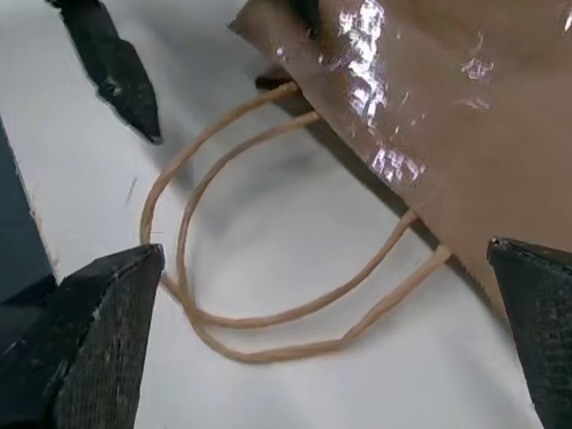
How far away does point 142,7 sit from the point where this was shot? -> Somewhere near 11.8in.
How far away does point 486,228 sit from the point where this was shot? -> Somewhere near 7.2in.
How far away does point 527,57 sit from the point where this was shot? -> Somewhere near 7.1in.
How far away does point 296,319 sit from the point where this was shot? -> Somewhere near 7.5in.
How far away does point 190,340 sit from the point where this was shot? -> Somewhere near 7.4in.
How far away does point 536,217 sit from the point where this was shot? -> Somewhere near 6.8in.
